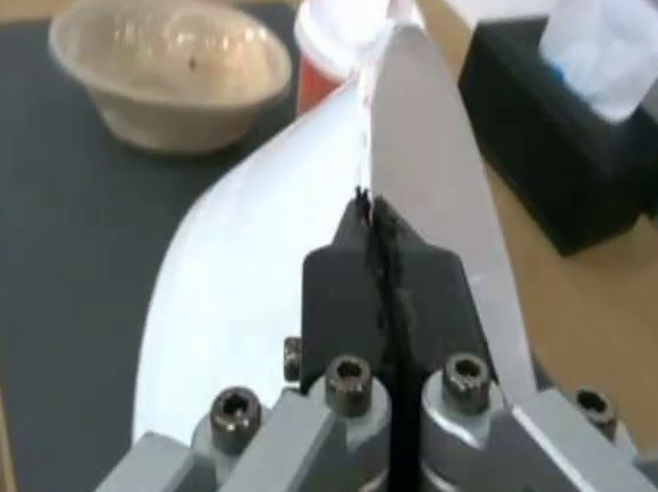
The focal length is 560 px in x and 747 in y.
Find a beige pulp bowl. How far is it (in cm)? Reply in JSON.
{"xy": [179, 72], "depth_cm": 56.7}
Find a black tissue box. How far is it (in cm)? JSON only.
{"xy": [584, 173], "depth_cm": 54.5}
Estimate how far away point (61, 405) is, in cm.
37.2
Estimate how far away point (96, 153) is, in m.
0.516
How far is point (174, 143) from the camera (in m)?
0.509
